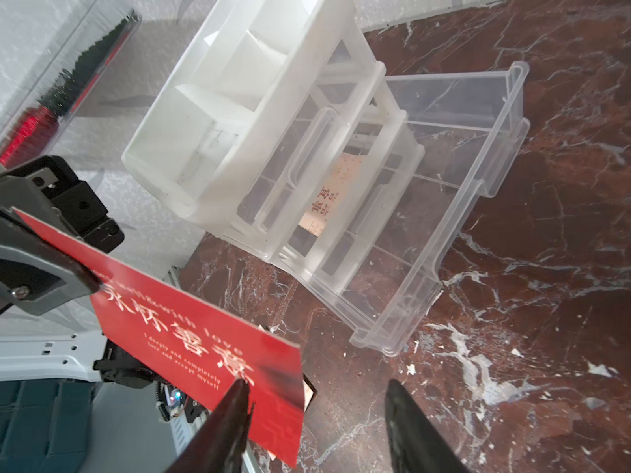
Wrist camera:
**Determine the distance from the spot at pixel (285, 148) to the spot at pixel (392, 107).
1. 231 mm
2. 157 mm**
2.

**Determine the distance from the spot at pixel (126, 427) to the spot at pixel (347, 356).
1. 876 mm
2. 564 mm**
2.

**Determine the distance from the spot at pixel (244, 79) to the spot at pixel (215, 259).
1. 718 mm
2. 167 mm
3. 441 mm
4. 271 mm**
3.

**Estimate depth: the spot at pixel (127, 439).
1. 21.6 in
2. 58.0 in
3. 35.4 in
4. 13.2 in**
1.

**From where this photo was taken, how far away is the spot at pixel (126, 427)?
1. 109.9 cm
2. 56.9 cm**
2.

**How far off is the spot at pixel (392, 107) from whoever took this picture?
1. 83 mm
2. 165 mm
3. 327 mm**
3.

